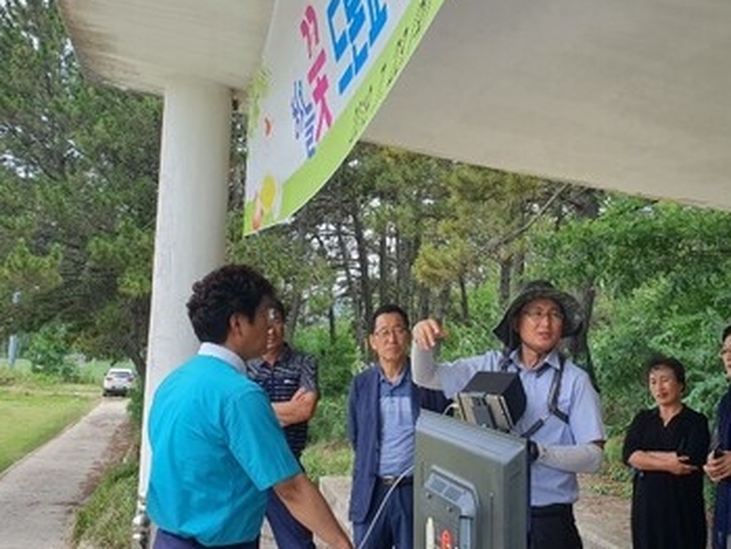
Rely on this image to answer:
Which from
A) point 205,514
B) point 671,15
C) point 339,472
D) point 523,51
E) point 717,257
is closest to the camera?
point 205,514

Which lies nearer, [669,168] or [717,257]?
[669,168]

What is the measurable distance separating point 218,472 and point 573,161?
3.19m

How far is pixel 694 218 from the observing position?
23.2 ft

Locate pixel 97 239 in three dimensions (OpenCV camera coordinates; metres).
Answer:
(-3.27, -0.44, 11.46)

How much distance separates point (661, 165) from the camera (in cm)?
472

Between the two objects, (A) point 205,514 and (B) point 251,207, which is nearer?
(A) point 205,514

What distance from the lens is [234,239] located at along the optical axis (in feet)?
35.7

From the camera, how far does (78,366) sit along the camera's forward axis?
4555 centimetres

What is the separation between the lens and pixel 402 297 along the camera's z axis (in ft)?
64.7

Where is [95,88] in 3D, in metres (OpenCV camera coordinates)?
(-3.84, -2.66, 13.29)

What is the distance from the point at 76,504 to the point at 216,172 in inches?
341

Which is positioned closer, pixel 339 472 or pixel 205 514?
pixel 205 514

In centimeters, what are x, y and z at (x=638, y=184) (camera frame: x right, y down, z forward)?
(161, -53, 529)

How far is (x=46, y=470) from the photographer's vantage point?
15.5 meters

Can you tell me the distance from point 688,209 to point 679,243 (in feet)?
0.92

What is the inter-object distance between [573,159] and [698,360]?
8.32ft

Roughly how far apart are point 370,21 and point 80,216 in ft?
36.9

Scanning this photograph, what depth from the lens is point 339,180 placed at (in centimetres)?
1629

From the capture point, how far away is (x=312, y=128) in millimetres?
2510

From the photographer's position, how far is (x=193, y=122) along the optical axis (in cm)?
505

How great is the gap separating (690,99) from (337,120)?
2.09 m

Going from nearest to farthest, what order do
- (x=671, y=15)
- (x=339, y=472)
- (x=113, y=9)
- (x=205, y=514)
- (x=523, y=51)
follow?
(x=205, y=514), (x=671, y=15), (x=523, y=51), (x=113, y=9), (x=339, y=472)
